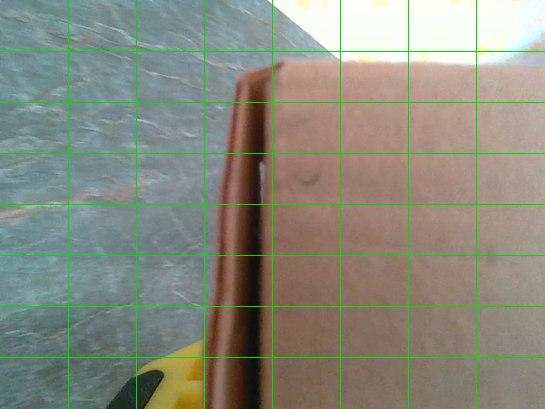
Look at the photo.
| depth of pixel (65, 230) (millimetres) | 146 |
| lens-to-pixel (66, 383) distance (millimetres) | 129 |
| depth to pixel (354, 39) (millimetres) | 437 |
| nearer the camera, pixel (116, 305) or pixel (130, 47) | pixel (116, 305) |
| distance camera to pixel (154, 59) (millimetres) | 215 |
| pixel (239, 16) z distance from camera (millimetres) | 307 |
